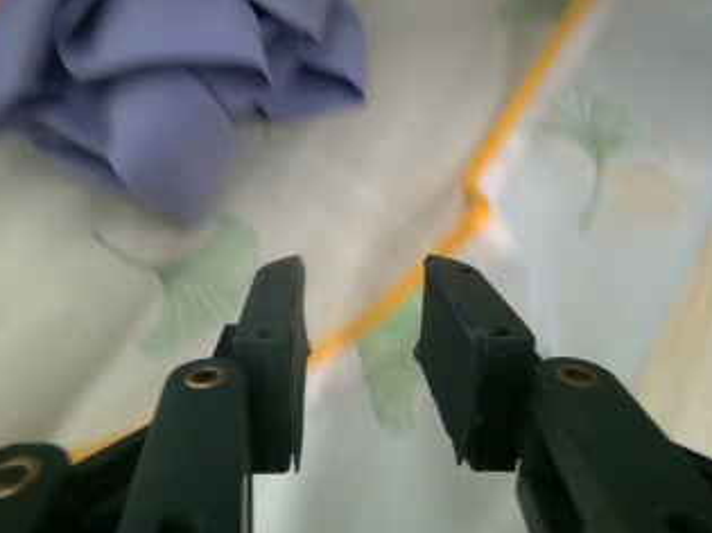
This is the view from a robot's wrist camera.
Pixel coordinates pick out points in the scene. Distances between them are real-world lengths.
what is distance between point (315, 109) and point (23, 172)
12.6cm
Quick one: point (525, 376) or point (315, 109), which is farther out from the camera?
point (315, 109)
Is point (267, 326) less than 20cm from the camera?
yes
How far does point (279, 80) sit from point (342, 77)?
2.9cm
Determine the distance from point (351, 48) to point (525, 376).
18.7cm
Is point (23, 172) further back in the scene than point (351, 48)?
no
